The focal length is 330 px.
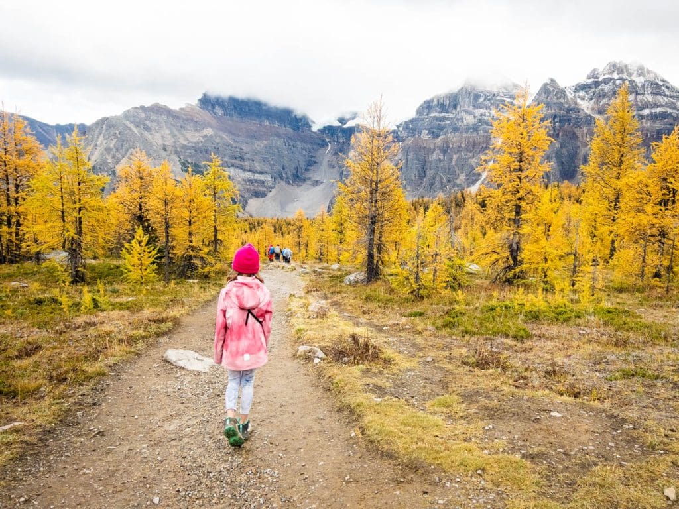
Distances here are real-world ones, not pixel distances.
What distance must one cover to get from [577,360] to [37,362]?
13.8 m

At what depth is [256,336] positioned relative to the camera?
5.15 meters

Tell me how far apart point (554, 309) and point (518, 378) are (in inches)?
273

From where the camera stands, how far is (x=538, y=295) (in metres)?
15.4

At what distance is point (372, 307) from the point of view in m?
15.9

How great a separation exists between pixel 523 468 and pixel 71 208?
25.6 m

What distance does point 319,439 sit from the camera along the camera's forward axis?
220 inches

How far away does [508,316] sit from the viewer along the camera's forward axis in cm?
1285

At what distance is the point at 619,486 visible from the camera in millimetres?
4047

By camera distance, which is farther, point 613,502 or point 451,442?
point 451,442

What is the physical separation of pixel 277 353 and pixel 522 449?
6988 mm

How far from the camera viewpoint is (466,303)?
15.2 metres

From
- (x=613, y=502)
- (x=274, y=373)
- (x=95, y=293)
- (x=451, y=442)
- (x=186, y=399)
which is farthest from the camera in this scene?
(x=95, y=293)

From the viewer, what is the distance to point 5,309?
13930mm

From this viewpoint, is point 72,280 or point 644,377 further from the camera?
point 72,280

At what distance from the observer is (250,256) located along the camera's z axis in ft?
17.1

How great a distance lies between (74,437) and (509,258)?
2036 cm

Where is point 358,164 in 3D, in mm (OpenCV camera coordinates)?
(1241, -5943, 21922)

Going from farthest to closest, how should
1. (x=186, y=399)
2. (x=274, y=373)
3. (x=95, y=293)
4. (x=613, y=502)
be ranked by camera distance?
(x=95, y=293) → (x=274, y=373) → (x=186, y=399) → (x=613, y=502)

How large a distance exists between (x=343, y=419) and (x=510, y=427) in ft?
9.33

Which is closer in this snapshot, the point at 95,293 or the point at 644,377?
the point at 644,377

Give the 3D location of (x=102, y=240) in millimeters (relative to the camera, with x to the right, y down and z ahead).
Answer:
(-15986, -917, 22516)

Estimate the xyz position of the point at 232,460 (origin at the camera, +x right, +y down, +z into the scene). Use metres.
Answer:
(-1.60, 3.09, 4.99)
